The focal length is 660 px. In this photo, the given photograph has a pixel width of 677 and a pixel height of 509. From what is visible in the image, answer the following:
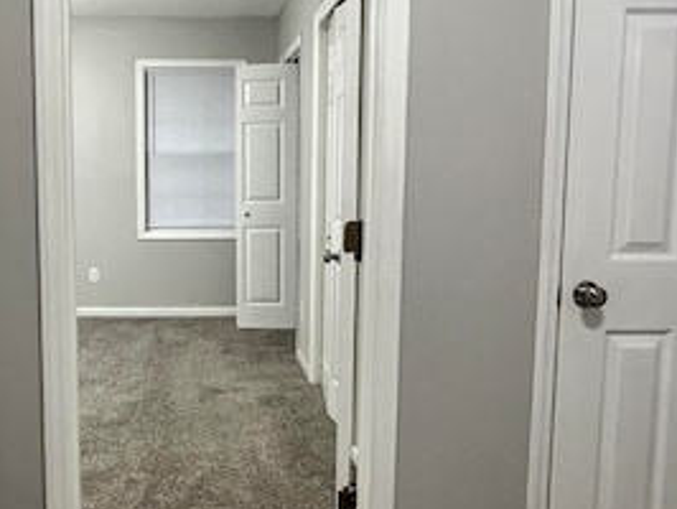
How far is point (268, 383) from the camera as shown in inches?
151

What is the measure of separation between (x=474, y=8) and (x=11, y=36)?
110 cm

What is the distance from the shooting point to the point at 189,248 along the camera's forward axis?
212 inches

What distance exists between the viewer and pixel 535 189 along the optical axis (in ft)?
5.72

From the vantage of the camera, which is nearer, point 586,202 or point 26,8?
point 26,8

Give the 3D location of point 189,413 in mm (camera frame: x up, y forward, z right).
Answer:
(-803, 3263, -776)

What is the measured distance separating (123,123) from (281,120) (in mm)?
1357

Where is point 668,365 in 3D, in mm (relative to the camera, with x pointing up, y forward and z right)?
(-274, 1878, 788)

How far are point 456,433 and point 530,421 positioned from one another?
19 cm

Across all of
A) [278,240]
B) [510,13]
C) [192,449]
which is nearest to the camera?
[510,13]

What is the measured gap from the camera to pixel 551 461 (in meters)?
1.85

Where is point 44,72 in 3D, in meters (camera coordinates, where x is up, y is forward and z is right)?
(0.43, 1.44, -0.70)

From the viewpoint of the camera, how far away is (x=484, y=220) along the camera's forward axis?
5.68 ft

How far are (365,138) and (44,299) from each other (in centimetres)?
91

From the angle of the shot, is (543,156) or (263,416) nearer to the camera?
(543,156)

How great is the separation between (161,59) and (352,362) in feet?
13.4

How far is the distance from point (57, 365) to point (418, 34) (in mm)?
1192

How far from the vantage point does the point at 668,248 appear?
6.03 feet

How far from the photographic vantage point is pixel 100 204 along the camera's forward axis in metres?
5.19

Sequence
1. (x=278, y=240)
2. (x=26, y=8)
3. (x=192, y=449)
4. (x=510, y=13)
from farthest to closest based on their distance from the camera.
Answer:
(x=278, y=240), (x=192, y=449), (x=510, y=13), (x=26, y=8)

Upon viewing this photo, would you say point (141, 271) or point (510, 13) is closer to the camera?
point (510, 13)

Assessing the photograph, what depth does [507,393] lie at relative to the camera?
1801mm

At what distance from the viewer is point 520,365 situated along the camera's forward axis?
180 centimetres
